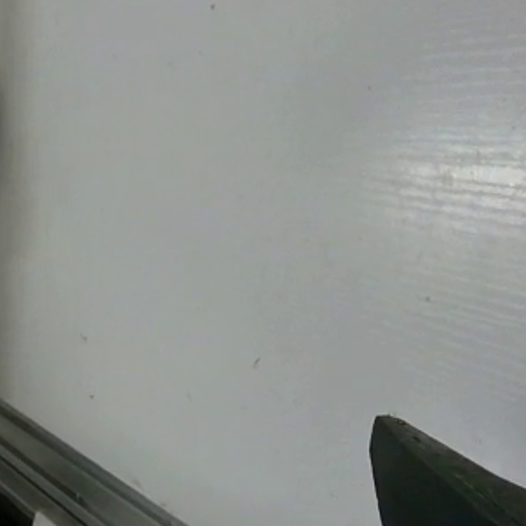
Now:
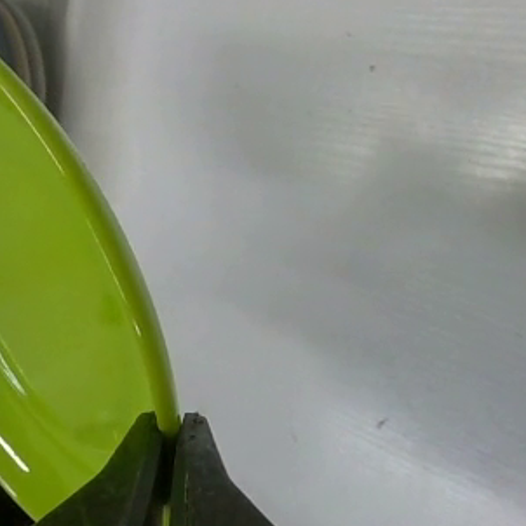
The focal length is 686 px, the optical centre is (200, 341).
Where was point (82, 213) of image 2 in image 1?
moved
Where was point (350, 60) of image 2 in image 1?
[194, 3]
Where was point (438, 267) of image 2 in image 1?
[282, 186]
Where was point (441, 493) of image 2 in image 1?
[313, 426]
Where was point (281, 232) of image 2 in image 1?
[158, 187]
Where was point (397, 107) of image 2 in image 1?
[234, 36]
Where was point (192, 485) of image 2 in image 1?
on the gripper
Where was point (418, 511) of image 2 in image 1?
[296, 450]
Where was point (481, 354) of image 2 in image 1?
[328, 266]
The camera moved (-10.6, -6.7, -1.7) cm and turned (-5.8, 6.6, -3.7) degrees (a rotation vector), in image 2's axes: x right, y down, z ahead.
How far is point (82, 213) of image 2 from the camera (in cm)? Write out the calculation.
Match in image 1: it moved, so can't triangulate
Depth by eye ≈ 12.0 cm
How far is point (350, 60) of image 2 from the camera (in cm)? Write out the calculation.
Match in image 1: (194, 3)
Lens distortion: small
With the camera's turn undone = (194, 3) rotated by (5.8, -6.6, 3.7) degrees = (138, -93)
Disparity in x = 138 - 350 = -212 px
Pixels from centre = 138 - 200 = -62 px
Depth = (focal length × move right - pixels from centre × move ahead) / disparity = (686 × (-10.6) - (-62) × (-1.7)) / (-212) = (-7271.6 - 105.4) / (-212) = -7377 / (-212) = 34.8 cm
